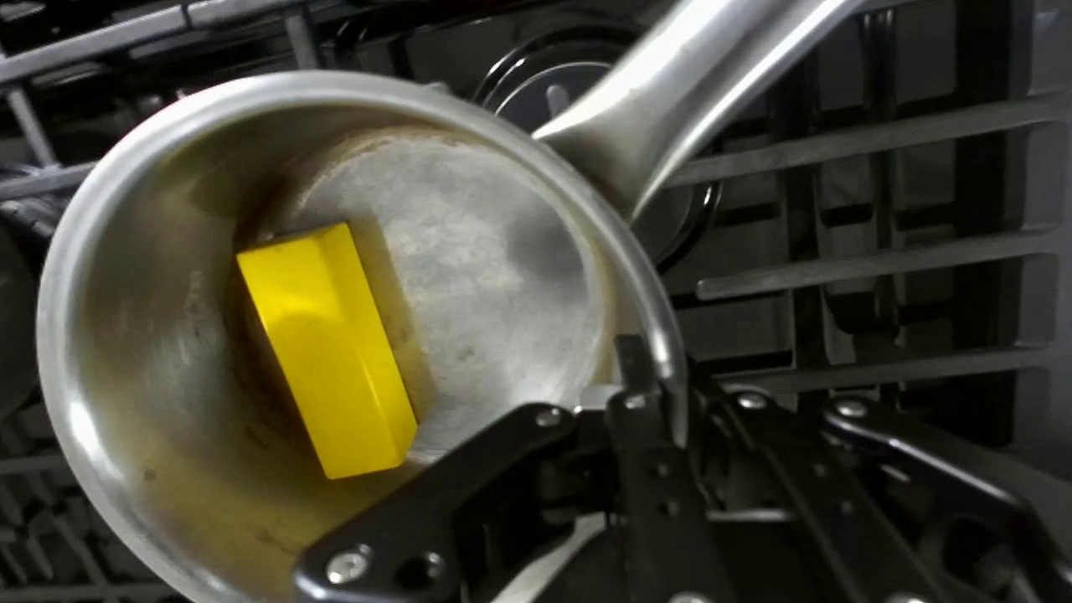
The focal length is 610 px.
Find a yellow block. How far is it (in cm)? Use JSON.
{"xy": [331, 352], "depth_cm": 19.9}
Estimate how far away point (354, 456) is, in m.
0.21
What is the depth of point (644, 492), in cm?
9.2
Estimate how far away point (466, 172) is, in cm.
20.6
